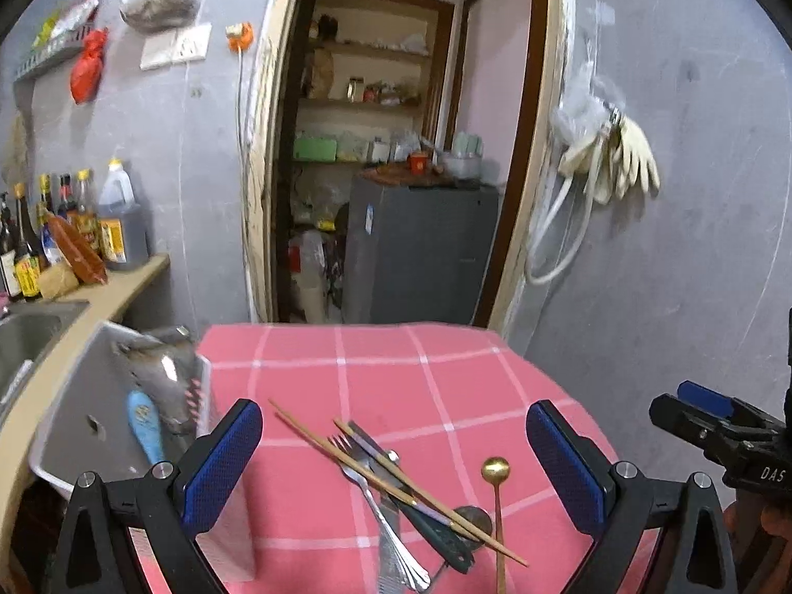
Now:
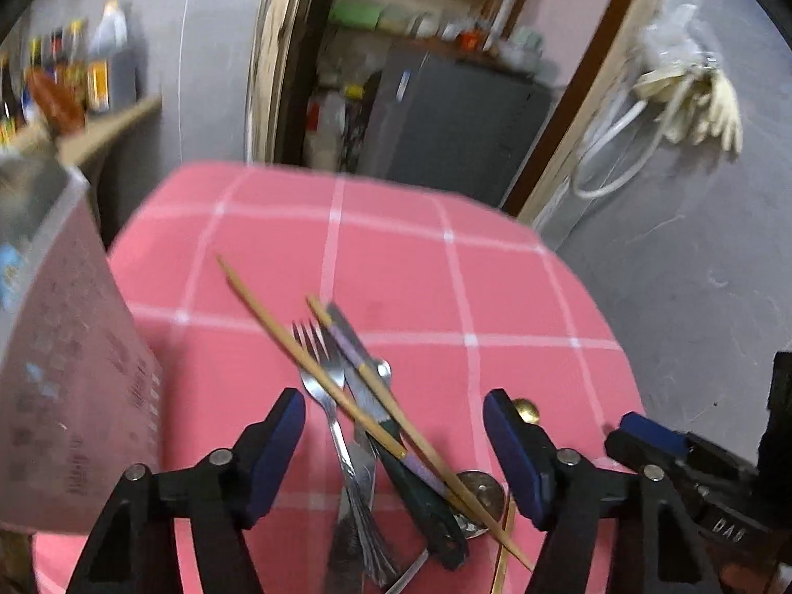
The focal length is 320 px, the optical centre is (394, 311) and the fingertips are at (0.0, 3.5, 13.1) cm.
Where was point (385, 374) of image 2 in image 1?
[394, 459]
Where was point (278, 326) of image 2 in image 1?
[319, 439]
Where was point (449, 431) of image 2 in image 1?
[444, 485]
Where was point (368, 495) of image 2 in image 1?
[397, 533]
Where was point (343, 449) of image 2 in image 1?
[376, 507]
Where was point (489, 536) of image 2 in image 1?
[487, 547]
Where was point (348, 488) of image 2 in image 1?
[383, 531]
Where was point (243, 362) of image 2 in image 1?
[298, 465]
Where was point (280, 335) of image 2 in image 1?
[322, 444]
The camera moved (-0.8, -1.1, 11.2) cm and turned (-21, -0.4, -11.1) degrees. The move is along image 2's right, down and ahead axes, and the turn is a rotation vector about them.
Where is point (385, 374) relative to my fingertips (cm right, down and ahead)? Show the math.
Match in image 1: (394, 459)
Lens distortion: too large to triangulate
Estimated depth ≈ 19.8 cm
Right of the camera = (x - centre x) · depth / focal length = (385 - 394) · 19.8 / 320 = -0.6 cm
Down from the camera = (y - centre y) · depth / focal length = (374 - 311) · 19.8 / 320 = 3.9 cm
From the fingertips = (right, down, depth) - fingertips = (-0.6, 3.9, 19.8) - (0.0, 3.5, 13.1) = (-0.6, 0.4, 6.7) cm
Is that point where the fingertips would close? no
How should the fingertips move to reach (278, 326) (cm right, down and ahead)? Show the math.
Match in image 1: (319, 439)
Lens distortion: too large to triangulate
Estimated depth ≈ 18.4 cm
Right of the camera ≈ -7.0 cm
Down from the camera ≈ 0.9 cm
From the fingertips = (right, down, depth) - fingertips = (-7.0, 0.9, 18.4) - (0.0, 3.5, 13.1) = (-7.0, -2.6, 5.3) cm
Is that point where the fingertips would close? no
